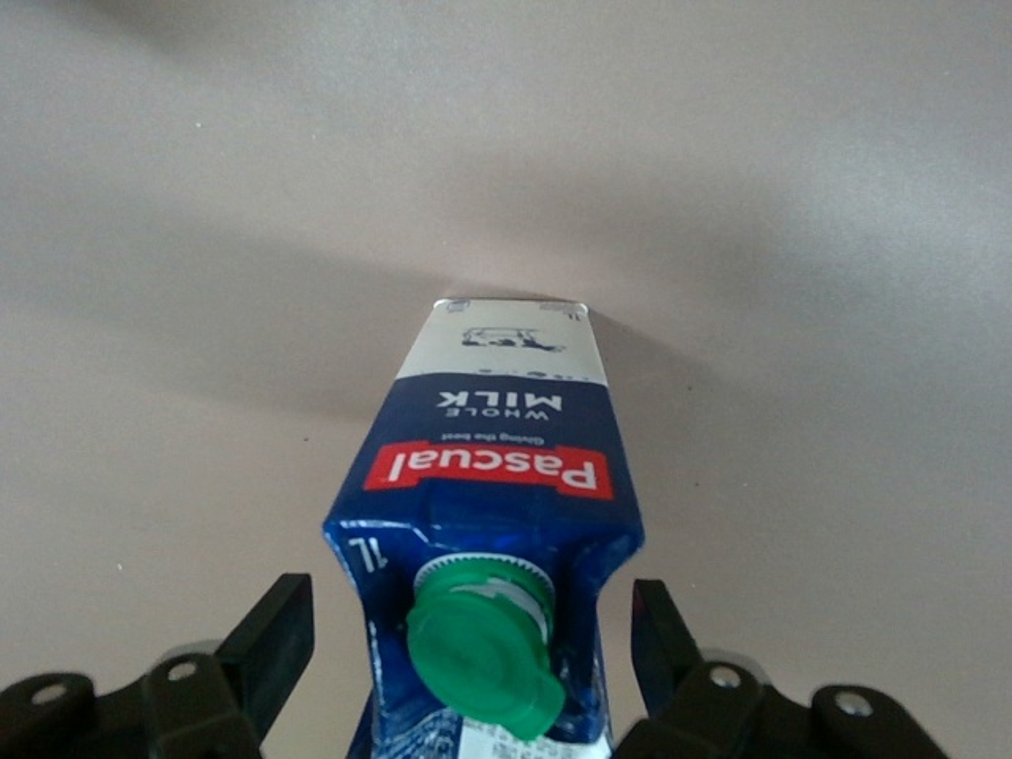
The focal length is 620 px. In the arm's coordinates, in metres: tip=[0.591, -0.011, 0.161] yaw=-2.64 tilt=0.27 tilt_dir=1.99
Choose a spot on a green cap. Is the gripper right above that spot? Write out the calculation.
Green cap: pixel (479, 620)
Going straight down, the gripper lands at: (472, 618)
Gap right in the picture ~ 0.006 m
Gap up in the picture ~ 0.036 m
Picture right, in the arm's axes = (cos(yaw), sin(yaw)) = (cos(-2.64), sin(-2.64)) = (-0.877, -0.481)
Picture up, in the arm's axes = (-sin(yaw), cos(yaw)) = (0.481, -0.877)
Move = gap right * picture right + gap up * picture up = 0.006 * (-0.877, -0.481) + 0.036 * (0.481, -0.877) = (0.012, -0.034) m
Target = tip + move = (0.591, -0.011) + (0.012, -0.034) = (0.603, -0.045) m
Length of the move = sqrt(0.012**2 + (-0.034)**2) = 0.036 m
Lined up (within 0.02 m)? 0.036 >= 0.02, so no
